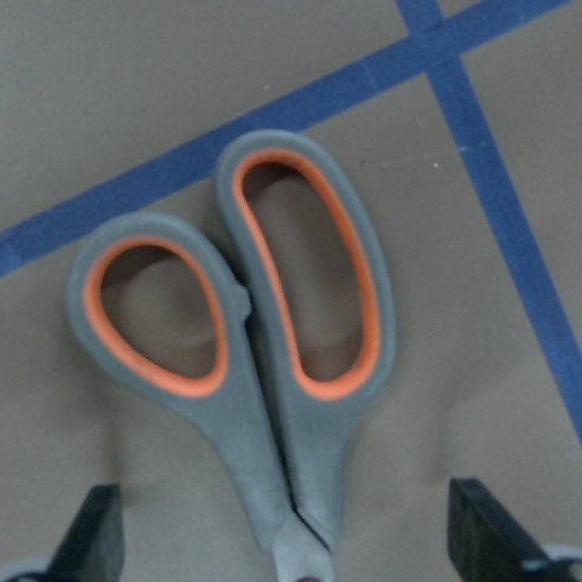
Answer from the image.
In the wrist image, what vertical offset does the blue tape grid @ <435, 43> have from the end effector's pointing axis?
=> Up: 123 millimeters.
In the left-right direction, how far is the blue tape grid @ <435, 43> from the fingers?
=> Right: 39 millimeters.
